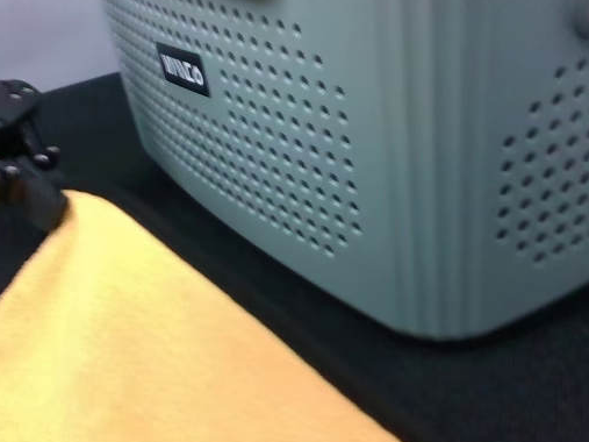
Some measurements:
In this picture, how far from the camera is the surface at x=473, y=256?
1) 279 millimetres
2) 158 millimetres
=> 1) 279 millimetres
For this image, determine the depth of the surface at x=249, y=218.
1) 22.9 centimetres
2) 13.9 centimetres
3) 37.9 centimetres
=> 3) 37.9 centimetres
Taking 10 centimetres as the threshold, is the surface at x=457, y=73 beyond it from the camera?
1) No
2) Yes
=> 2) Yes
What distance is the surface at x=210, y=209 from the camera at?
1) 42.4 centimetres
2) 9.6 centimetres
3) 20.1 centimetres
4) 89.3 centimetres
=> 1) 42.4 centimetres
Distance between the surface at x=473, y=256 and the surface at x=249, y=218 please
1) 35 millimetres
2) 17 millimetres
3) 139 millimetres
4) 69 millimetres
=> 3) 139 millimetres
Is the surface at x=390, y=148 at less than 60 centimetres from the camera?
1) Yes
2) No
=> 1) Yes
